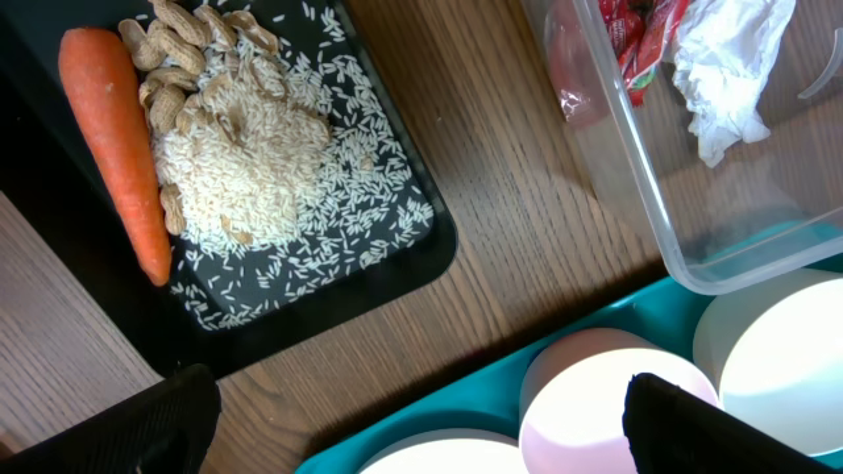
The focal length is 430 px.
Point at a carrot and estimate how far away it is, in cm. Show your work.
Position in the image: (95, 59)
Edges: (82, 29), (166, 281)
Size in the image = sqrt((166 - 82)**2 + (281 - 29)**2) = 266 px
Real size ~ 13.3 cm
Depth = focal length * real size / size in the image = 430 * 13.3 / 266 = 21.5 cm
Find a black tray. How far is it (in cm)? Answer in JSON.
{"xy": [50, 183], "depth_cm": 22.4}
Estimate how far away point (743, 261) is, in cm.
17.8
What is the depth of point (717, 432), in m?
0.068
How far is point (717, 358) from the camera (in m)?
0.249
